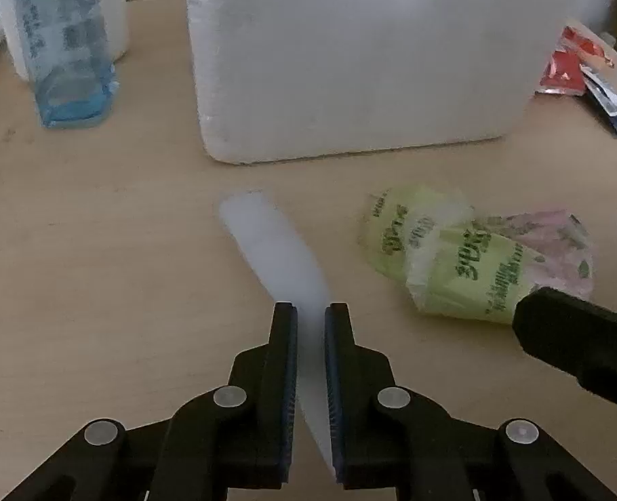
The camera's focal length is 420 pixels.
**Is the blue bottle at (x=65, y=41) or is the big white foam block at (x=374, y=7) the farther one from the camera?**
The blue bottle is further.

**How far into the scene is the point at (x=53, y=211), counting from the camera in metres? Roughly is fine.**
It's 0.16 metres away.

**how far away is the long white foam strip at (x=278, y=252) from the camera in this shot
Measure in metres. Roughly is fine.**
0.15 metres.

**What distance separates the point at (x=536, y=121) from the big white foam block at (x=374, y=7) in metres? Roughly is fine.**
Approximately 0.16 metres.

**Roughly how far is the wooden table at (x=34, y=279) from the point at (x=374, y=331) in the actual scene in metres? Roughly is fine.**
Best guess: 0.13 metres.

**Please determine how far apart the point at (x=206, y=292) and the long white foam strip at (x=278, y=252) are. Measure in metres. Roughly is fine.**
It's about 0.03 metres.

**i need the depth for the wooden table at (x=34, y=279)
Measure in metres. Roughly is fine.**
Maybe 0.14 metres.

**Let me know the depth of the point at (x=536, y=121). Measure in metres. Roughly is fine.**
0.23 metres or so.

